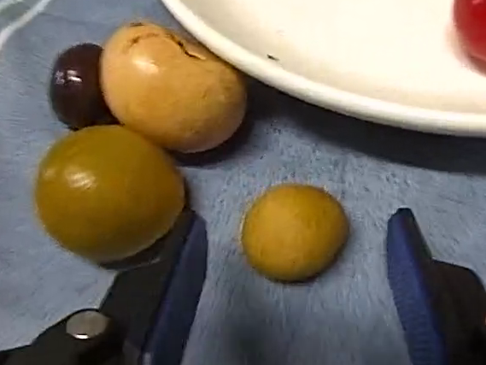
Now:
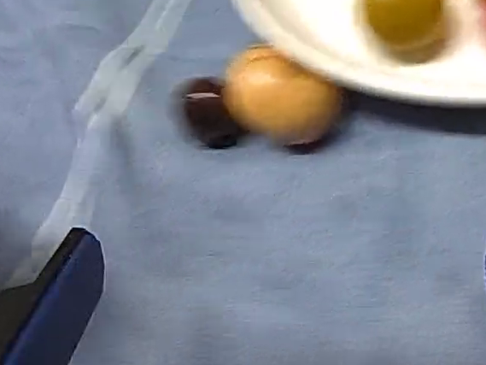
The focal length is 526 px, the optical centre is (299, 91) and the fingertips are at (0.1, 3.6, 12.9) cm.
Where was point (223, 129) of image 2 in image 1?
[94, 120]
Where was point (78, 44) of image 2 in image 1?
out of view
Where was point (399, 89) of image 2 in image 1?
[333, 93]
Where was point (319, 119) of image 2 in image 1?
[221, 122]
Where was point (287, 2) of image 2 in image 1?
out of view
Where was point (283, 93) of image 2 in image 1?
[173, 85]
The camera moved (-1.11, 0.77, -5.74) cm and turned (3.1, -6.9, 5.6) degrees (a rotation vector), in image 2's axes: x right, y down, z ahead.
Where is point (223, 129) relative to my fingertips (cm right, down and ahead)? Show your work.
Match in image 1: (94, 120)
Lens distortion: too large to triangulate
Depth ~ 22.0 cm
Right of the camera = (x - centre x) * depth / focal length = (223 - 299) * 22.0 / 526 = -3.2 cm
Down from the camera = (y - centre y) * depth / focal length = (129 - 91) * 22.0 / 526 = 1.6 cm
From the fingertips = (right, down, depth) - fingertips = (-3.2, 1.6, 22.0) - (0.1, 3.6, 12.9) = (-3.3, -2.0, 9.1) cm
Between the fingers? no
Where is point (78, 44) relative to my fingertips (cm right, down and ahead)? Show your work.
Match in image 1: out of view, so can't triangulate
Depth ~ 29.6 cm
Right of the camera ~ -13.3 cm
Down from the camera ~ -2.8 cm
From the fingertips = (right, down, depth) - fingertips = (-13.3, -2.8, 29.6) - (0.1, 3.6, 12.9) = (-13.4, -6.4, 16.7) cm
Between the fingers? no
